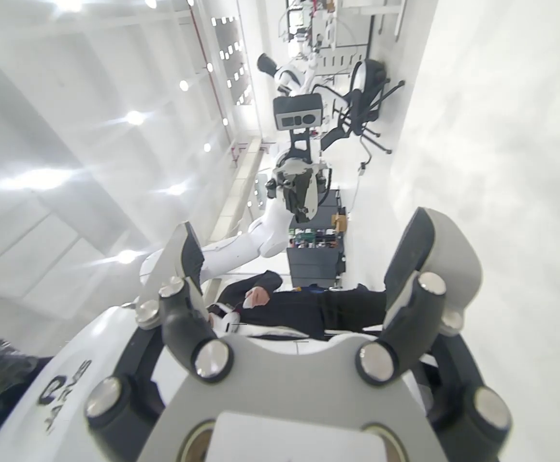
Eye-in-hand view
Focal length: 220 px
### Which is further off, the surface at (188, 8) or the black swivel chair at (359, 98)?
surface at (188, 8)

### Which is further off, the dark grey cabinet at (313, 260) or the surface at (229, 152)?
surface at (229, 152)

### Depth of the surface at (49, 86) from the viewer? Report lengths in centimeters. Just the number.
303.9

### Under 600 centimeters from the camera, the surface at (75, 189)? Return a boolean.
True

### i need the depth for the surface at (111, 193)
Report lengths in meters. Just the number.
3.850

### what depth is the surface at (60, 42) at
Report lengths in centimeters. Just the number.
305.6

